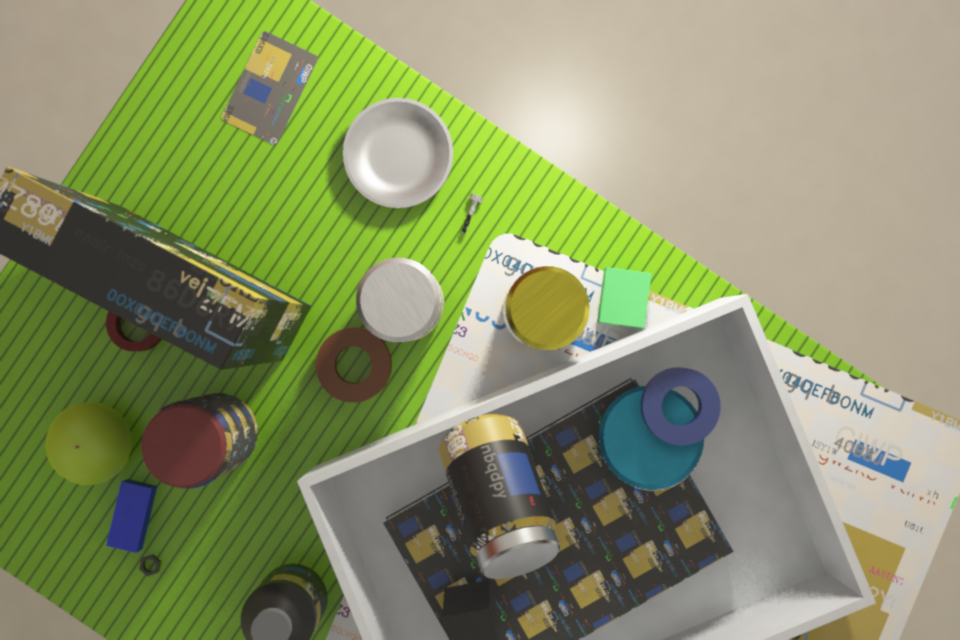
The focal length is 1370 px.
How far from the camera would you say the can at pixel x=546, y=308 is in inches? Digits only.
42.1
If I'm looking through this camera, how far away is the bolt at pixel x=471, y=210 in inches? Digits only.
46.7
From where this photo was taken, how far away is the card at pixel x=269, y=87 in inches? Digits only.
47.0
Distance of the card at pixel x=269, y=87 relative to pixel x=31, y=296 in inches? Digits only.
10.8
